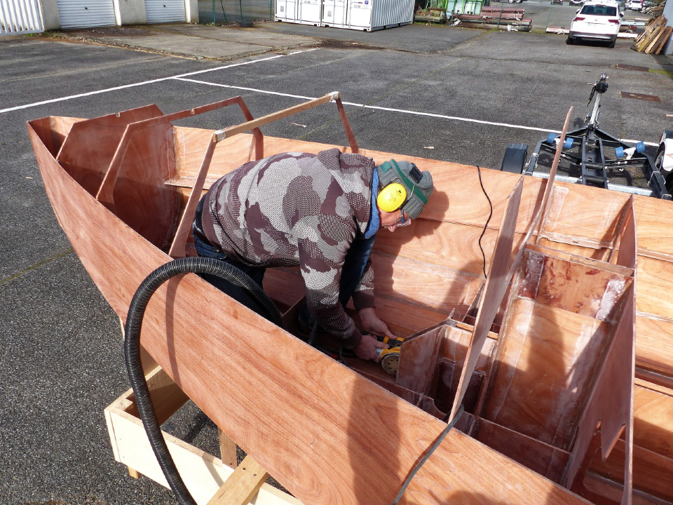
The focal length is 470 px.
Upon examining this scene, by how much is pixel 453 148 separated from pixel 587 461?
20.7ft

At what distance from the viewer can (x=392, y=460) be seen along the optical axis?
163 cm

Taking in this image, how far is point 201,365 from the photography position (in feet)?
7.06

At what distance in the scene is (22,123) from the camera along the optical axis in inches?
299

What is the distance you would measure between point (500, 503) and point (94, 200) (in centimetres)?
231

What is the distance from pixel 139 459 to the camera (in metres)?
2.32

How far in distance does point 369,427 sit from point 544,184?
7.15ft

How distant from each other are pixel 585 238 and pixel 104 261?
300 centimetres

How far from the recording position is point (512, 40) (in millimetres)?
22781

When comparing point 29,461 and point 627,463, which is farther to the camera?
point 29,461

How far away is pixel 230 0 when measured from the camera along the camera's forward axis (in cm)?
3086

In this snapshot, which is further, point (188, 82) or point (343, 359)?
point (188, 82)

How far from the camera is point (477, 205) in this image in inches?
130

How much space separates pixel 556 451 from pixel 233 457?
155cm

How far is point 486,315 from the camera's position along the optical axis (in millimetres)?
1647

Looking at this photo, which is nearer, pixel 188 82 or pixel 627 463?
pixel 627 463

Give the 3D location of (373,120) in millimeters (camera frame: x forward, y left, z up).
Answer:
(8898, -696, 2500)

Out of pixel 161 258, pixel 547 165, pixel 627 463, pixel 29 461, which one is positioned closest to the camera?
pixel 627 463

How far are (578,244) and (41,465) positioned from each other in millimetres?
3433

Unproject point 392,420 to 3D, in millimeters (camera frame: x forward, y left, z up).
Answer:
(1591, -191, -568)

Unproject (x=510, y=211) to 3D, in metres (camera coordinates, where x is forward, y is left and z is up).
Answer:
(1.64, -0.61, 0.14)

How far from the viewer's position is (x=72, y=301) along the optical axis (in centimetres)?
373

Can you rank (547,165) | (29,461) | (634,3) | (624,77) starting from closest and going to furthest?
(29,461)
(547,165)
(624,77)
(634,3)
